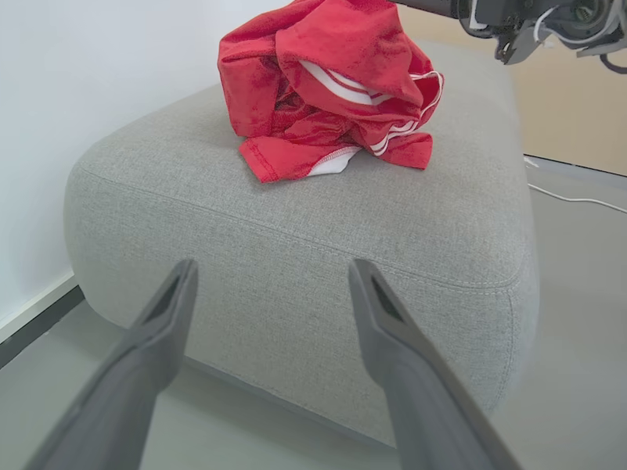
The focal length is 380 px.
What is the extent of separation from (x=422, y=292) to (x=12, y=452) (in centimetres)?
54.5

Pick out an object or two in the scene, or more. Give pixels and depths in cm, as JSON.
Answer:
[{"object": "clothing", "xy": [333, 78], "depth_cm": 36.2}, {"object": "seat", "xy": [318, 226], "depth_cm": 36.6}]

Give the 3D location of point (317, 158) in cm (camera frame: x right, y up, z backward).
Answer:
(0.4, 7.8, -39.5)

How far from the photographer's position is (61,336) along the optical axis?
1.883 feet

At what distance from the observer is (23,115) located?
471 mm

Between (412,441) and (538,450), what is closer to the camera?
(412,441)

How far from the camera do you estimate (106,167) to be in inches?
16.32

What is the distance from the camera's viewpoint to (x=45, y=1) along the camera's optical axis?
1.522 feet

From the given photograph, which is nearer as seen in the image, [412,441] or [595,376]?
[412,441]

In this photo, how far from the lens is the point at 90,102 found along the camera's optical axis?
0.571 m

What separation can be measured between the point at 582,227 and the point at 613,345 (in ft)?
1.484

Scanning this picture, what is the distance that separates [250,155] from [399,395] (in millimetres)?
354

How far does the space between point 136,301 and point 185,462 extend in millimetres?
224

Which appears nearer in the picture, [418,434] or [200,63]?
[418,434]

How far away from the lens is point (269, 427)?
0.514 m

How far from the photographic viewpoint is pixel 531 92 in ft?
4.423

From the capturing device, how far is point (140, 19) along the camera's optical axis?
623mm

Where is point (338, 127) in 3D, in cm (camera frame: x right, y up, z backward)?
(2.5, 10.9, -39.5)
